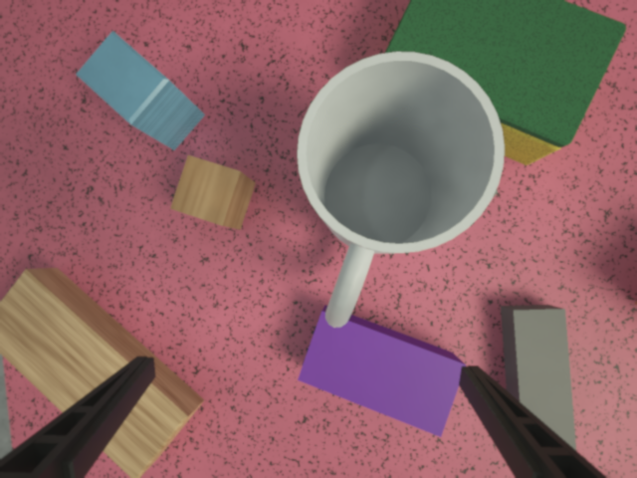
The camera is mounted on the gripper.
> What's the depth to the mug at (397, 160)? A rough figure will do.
The camera is 21 centimeters from the mug at (397, 160).
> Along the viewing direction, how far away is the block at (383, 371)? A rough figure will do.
About 18 centimeters.
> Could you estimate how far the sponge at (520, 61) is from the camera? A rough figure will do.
17 centimeters or so.
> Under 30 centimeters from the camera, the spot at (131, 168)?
Yes.
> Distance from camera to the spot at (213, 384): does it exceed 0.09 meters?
Yes.
